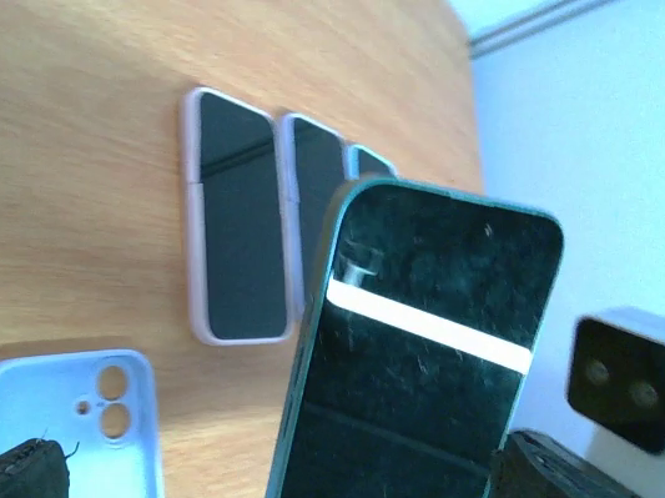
Q1. Reading the photo left to right like a line of English text, do you come to the white case at pixel (189, 119) after or before the photo's centre?
A1. before

Q2. Would the right arm have the shorter reach to the white case at pixel (189, 119), if arms stood at the photo's left and right edges?
A2. no

